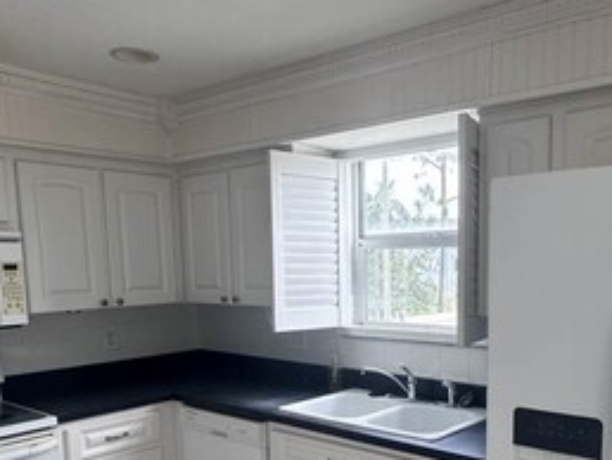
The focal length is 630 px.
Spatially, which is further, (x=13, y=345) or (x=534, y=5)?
(x=13, y=345)

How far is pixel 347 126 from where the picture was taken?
2666mm

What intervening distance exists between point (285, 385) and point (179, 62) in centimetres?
157

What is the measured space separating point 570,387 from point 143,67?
90.8 inches

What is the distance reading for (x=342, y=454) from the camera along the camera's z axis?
2.29m

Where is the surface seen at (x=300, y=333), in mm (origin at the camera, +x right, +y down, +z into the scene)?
(-20, 558, 3261)

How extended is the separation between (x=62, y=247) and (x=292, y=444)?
4.73 ft

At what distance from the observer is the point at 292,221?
2892 mm

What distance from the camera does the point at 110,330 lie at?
352 cm

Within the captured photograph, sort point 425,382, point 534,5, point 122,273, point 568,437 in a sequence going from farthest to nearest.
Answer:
point 122,273, point 425,382, point 534,5, point 568,437

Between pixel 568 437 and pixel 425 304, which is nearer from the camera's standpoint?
pixel 568 437

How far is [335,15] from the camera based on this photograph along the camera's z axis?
236 centimetres

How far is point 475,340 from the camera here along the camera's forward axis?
2.14m

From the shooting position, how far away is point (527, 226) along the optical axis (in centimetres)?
152

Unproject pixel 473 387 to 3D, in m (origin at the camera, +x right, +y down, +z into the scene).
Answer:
(0.72, 0.68, 2.55)

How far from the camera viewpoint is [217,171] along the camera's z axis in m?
3.35

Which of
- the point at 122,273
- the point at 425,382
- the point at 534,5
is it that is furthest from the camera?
the point at 122,273

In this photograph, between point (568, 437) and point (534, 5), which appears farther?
point (534, 5)

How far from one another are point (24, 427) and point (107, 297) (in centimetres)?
81

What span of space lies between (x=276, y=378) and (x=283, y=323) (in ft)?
2.04

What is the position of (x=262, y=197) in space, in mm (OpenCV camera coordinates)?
(-191, -120, 3107)

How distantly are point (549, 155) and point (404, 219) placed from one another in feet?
3.18

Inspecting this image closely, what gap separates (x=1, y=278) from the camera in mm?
2775
